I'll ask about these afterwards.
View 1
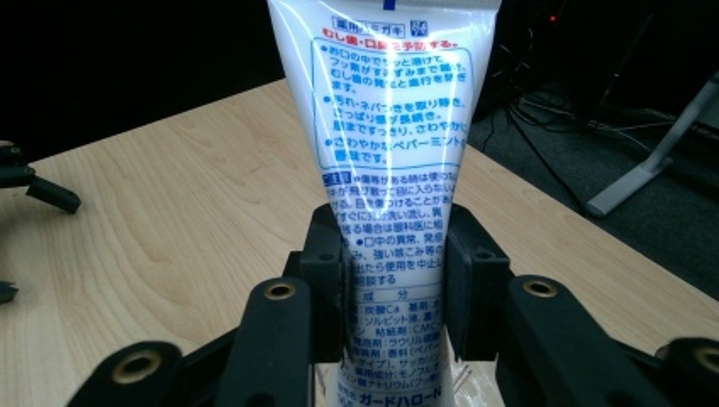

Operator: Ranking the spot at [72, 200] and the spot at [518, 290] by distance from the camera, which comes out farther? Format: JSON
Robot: {"value": "spot at [72, 200]"}
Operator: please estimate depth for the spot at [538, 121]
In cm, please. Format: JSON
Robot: {"value_cm": 162.0}
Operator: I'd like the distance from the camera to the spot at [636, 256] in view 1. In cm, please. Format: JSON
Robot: {"value_cm": 33.7}
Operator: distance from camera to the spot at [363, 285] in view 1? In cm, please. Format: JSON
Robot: {"value_cm": 8.3}
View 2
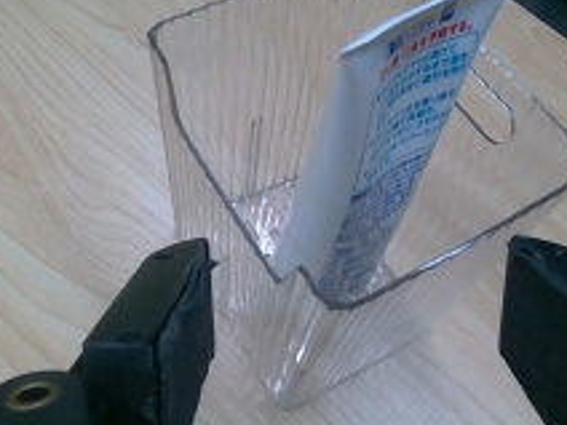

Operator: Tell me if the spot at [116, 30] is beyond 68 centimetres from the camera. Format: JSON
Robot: {"value": false}
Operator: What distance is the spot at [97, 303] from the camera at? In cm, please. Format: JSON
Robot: {"value_cm": 24.1}
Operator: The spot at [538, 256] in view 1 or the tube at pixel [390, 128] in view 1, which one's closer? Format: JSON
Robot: {"value": "tube at pixel [390, 128] in view 1"}
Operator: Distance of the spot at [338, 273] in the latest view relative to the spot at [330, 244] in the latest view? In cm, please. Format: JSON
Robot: {"value_cm": 2.1}
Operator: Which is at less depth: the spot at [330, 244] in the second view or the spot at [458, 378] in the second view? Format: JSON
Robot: {"value": "spot at [330, 244] in the second view"}
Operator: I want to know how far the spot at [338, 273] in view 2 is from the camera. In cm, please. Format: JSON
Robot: {"value_cm": 18.9}
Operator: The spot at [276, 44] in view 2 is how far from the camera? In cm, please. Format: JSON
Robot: {"value_cm": 21.7}
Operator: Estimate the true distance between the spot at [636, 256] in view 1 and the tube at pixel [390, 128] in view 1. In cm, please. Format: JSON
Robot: {"value_cm": 36.4}
